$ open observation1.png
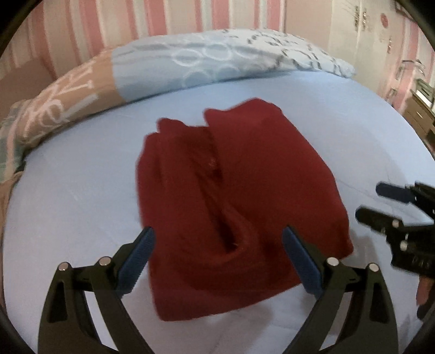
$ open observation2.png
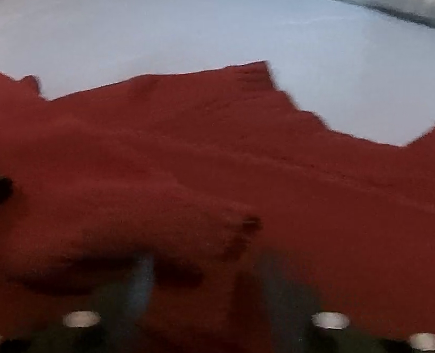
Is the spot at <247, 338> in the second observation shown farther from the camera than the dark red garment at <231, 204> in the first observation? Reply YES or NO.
NO
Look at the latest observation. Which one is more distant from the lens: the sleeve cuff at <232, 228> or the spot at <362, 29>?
the spot at <362, 29>
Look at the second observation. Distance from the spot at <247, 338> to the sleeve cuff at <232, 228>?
47 mm
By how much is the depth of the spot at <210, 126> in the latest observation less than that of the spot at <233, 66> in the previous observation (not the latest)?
236 mm
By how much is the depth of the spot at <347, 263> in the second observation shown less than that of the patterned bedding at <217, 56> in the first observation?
275 mm
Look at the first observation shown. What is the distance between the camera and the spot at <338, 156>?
265 mm
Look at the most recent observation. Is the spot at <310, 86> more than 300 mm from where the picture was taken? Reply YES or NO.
NO
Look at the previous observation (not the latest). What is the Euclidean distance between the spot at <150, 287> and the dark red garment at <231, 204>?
136 mm
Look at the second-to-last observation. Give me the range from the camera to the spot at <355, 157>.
263 mm
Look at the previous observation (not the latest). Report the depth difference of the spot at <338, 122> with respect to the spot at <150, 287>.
187 mm
